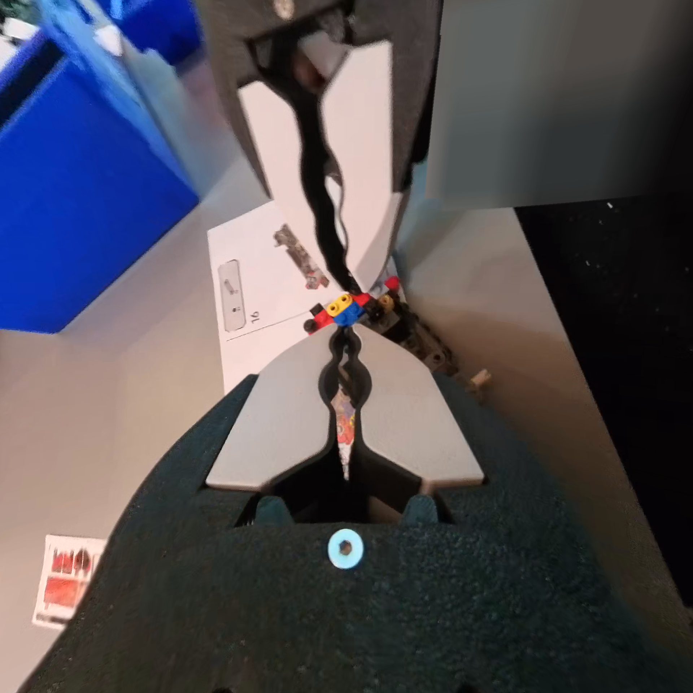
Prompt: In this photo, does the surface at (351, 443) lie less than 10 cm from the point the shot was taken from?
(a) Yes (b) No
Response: b

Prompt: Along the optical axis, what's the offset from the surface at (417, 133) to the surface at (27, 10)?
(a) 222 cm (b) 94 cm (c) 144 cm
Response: a

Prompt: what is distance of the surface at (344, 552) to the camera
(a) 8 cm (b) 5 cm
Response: b

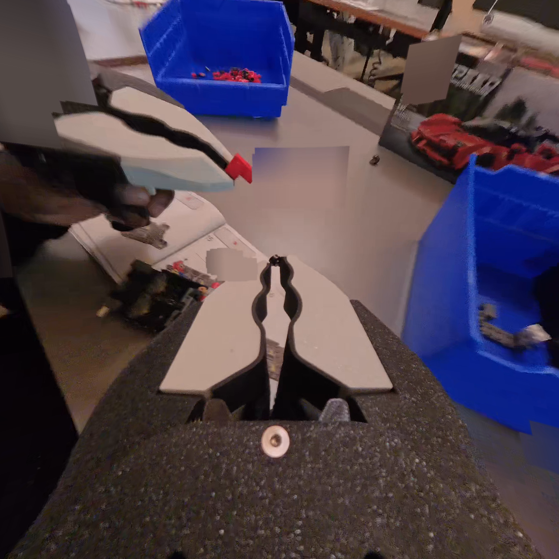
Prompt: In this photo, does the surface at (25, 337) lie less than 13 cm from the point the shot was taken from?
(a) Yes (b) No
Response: b

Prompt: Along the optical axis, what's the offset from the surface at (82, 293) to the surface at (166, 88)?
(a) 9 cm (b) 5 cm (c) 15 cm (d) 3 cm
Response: c

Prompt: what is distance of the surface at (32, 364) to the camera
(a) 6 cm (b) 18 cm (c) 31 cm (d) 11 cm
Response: b

